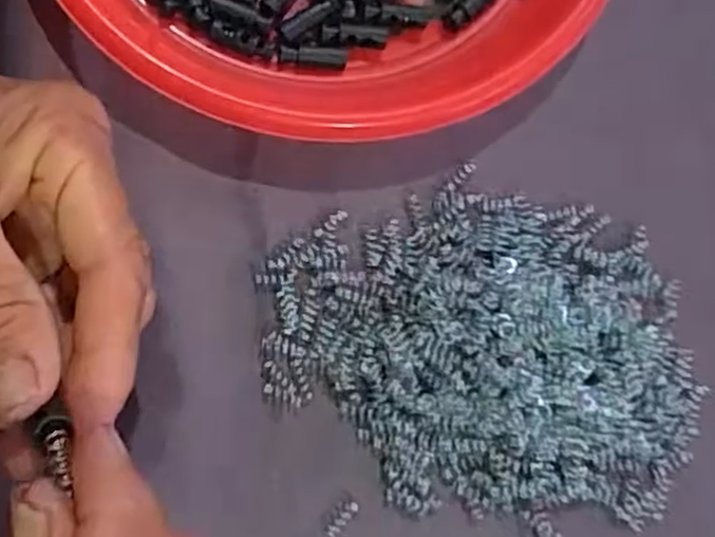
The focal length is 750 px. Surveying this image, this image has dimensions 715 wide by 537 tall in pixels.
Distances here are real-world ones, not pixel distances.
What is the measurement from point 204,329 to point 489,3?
161mm

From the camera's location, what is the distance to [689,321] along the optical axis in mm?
297

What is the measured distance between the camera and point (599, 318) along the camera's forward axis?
0.283 metres

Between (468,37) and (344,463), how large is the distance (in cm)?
15.6

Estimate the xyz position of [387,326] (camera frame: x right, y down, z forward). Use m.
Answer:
(0.007, 0.017, 0.269)

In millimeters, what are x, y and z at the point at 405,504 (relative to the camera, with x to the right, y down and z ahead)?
(11, 72, 268)

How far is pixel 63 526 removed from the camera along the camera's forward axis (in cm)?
14.7

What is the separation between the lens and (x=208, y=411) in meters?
0.259

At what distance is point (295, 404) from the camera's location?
26.5 centimetres

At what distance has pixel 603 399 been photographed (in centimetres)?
27.8

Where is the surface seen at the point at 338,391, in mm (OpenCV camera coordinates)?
(-9, 39, 268)

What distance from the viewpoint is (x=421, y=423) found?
266 millimetres

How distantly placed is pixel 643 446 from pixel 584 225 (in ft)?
0.238

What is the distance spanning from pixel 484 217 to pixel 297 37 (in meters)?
0.092

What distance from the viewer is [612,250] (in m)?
0.291

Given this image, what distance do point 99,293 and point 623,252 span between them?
19.3cm

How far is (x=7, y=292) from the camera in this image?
16.6cm

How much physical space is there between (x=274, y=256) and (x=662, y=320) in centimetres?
13.5
